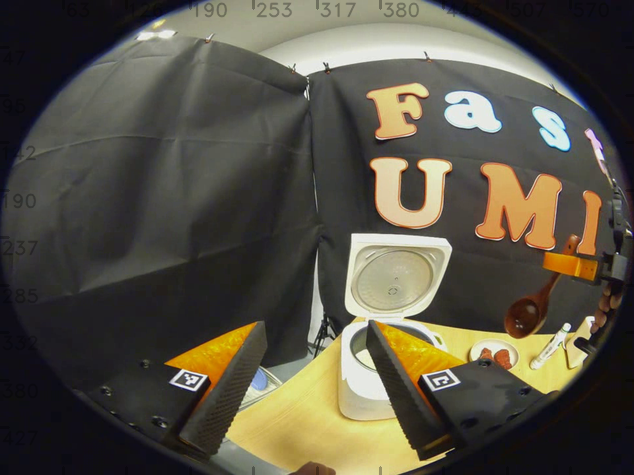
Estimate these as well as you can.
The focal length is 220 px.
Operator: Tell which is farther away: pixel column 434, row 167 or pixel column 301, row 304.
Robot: pixel column 301, row 304
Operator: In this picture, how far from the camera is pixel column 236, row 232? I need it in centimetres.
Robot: 66.1 centimeters
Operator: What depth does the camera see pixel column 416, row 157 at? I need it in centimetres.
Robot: 69.0 centimeters
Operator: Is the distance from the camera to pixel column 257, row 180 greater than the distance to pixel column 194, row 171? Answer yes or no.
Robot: yes
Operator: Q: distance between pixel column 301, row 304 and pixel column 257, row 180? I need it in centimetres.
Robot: 71.2 centimeters
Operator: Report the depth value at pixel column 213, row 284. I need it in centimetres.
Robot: 60.0 centimeters
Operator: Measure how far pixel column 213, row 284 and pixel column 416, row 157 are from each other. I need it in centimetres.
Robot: 88.2 centimeters
